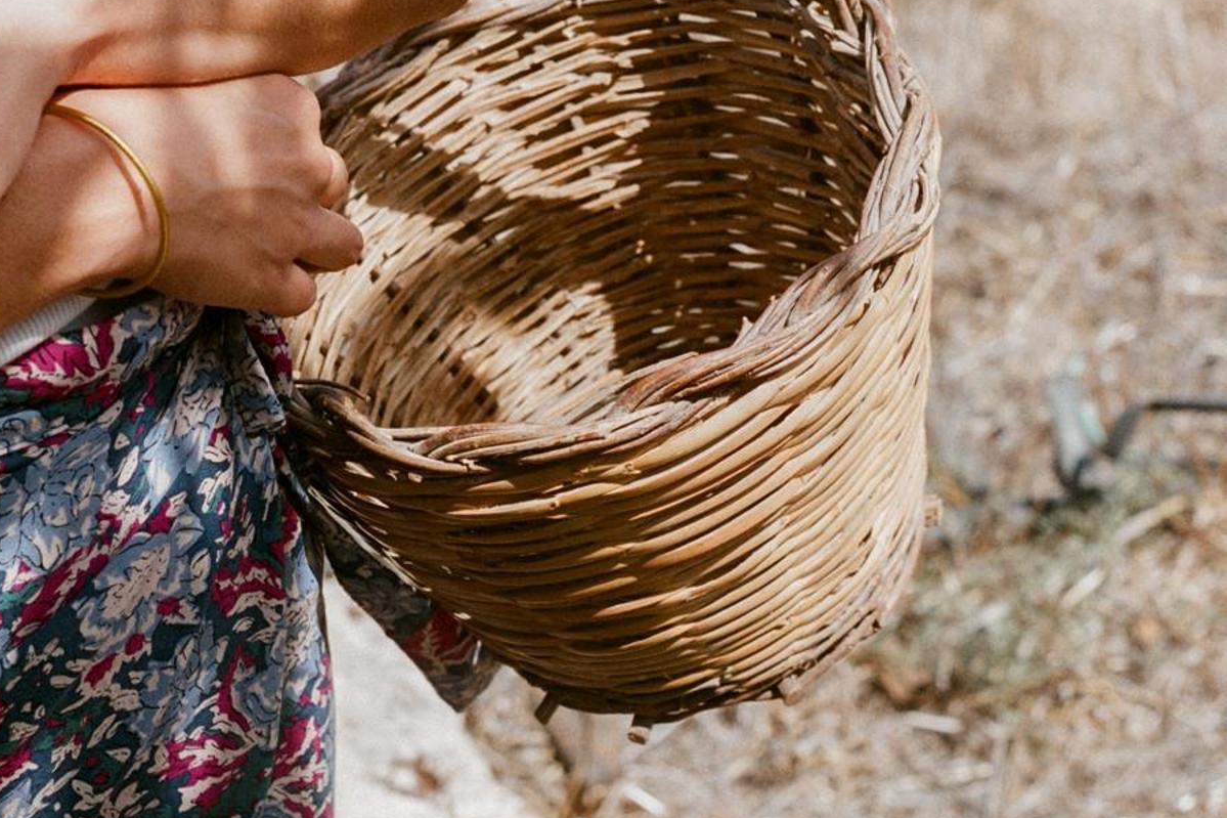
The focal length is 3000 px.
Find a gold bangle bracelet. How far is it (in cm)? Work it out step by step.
Pixel: (148, 183)
Opposite edges: (79, 105), (152, 280)
Span in the image = sqrt((152 - 79)^2 + (280 - 105)^2) = 190 px
Physical span ≈ 6.2 cm
Depth = focal length * physical span / span in the image = 3000 * 6.2 / 190 = 97.9 cm
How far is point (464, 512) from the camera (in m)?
1.004
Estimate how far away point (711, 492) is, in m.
1.021
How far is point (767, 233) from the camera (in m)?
1.375
